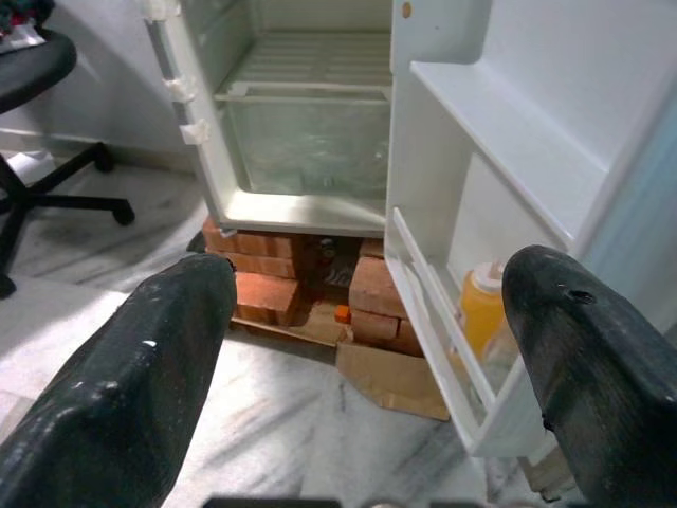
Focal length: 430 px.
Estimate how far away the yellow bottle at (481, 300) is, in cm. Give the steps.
Real size ≈ 9.2 cm
Edge pixels: (480, 265), (484, 348)
Apparent size = √((484 − 480)² + (348 − 265)²) = 83 px
Distance = focal length × real size / apparent size = 430 × 9.2 / 83 = 47.7 cm
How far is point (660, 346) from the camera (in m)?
0.062
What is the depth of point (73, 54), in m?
0.939
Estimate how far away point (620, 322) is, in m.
0.066
